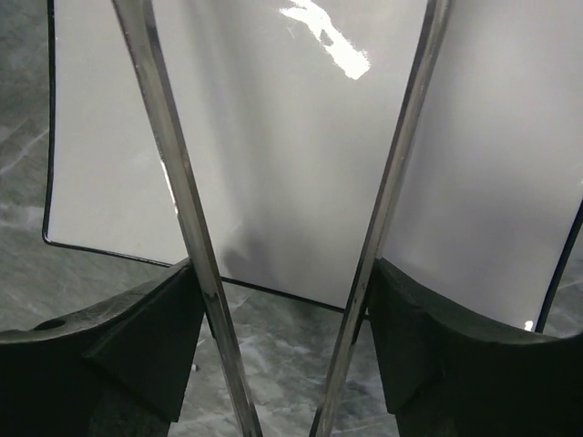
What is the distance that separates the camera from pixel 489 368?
5.3 centimetres

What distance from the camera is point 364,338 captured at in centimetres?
17.9

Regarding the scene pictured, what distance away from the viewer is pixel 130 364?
83 millimetres

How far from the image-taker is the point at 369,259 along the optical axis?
0.477 feet

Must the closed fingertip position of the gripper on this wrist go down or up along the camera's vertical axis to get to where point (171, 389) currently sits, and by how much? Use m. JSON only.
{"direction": "down", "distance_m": 0.034}

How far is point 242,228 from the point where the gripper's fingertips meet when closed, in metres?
0.023

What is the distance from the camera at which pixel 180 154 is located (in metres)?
0.150

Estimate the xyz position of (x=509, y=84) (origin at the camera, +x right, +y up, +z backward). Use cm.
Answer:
(7.3, 4.6, -12.3)

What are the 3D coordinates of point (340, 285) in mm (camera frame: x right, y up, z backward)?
(18, -29, -153)

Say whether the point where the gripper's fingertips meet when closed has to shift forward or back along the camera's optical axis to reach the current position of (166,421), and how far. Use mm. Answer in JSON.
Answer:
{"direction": "back", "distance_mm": 45}

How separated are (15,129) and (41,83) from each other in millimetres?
30

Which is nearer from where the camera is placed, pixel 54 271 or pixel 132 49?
pixel 132 49

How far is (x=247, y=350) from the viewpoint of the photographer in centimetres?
19.4

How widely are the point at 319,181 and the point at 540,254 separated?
0.087 meters

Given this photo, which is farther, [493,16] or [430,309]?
[493,16]

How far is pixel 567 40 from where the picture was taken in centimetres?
11.6

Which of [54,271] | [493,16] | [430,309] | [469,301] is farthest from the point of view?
[54,271]

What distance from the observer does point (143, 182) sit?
0.156 metres

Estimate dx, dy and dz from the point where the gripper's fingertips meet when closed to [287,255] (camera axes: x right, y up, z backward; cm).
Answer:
(0.1, 0.2, -0.5)

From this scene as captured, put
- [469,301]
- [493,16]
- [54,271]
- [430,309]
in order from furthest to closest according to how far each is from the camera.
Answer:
[54,271], [469,301], [493,16], [430,309]

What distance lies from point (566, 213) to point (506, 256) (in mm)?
25

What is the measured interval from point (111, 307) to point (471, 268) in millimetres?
124

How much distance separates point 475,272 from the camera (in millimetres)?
138

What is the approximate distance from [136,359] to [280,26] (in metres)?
0.119

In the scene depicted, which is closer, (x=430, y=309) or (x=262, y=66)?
(x=430, y=309)

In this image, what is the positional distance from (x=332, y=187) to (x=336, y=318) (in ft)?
0.236

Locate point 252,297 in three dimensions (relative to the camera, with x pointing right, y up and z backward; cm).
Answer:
(-2.3, -4.1, -18.3)
